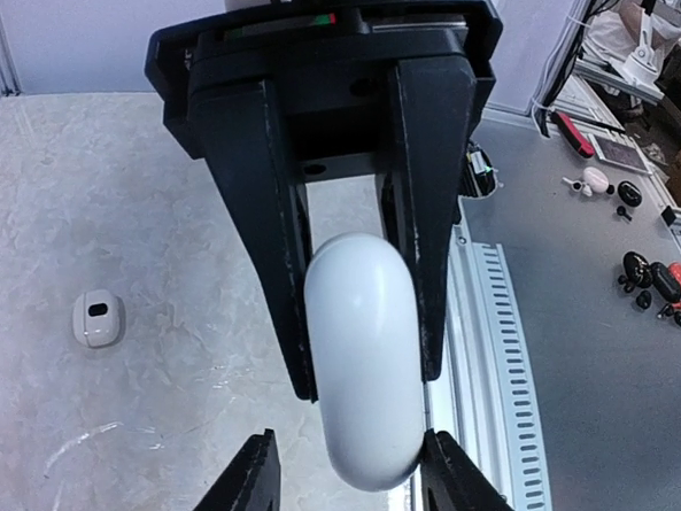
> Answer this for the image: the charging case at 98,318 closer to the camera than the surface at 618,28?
Yes
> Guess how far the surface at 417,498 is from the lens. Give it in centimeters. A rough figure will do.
Roughly 28cm
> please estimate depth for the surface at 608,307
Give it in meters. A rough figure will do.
Roughly 0.42m
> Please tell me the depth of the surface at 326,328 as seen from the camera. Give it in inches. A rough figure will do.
Roughly 3in
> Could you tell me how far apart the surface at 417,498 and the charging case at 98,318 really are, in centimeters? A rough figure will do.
Roughly 31cm
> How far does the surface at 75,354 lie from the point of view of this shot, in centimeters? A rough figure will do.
Roughly 31cm
